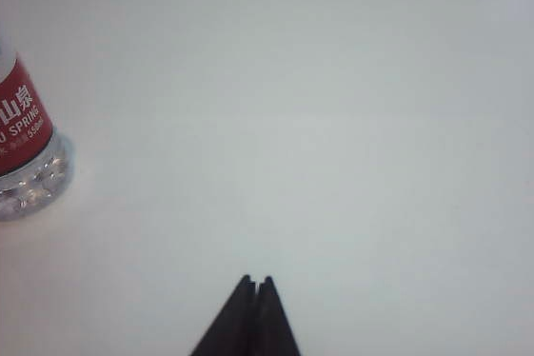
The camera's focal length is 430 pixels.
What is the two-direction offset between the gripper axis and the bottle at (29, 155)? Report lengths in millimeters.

left 148, down 63

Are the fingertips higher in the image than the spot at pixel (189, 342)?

yes

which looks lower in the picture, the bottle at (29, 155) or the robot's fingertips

the robot's fingertips

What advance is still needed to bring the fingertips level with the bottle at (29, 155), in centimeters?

13.8

